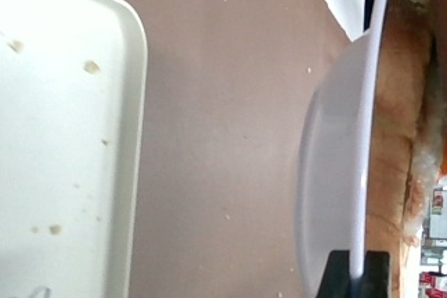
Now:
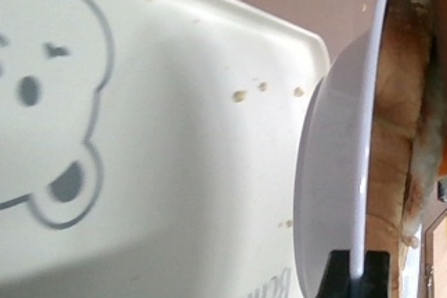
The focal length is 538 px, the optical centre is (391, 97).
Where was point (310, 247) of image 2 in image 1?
moved
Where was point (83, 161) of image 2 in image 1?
out of view
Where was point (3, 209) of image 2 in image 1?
out of view
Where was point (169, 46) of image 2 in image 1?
out of view
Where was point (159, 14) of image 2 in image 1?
out of view
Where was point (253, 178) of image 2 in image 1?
out of view
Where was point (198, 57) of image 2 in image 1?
out of view
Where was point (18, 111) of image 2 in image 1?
out of view
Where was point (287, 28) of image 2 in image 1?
out of view
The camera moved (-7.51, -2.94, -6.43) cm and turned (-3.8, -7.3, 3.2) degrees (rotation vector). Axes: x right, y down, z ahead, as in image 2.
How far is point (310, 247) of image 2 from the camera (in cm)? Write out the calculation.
In image 1: it moved, so can't triangulate
Depth by eye ≈ 17.9 cm
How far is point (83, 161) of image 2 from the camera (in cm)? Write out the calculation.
In image 1: out of view, so can't triangulate
Depth by eye ≈ 21.4 cm
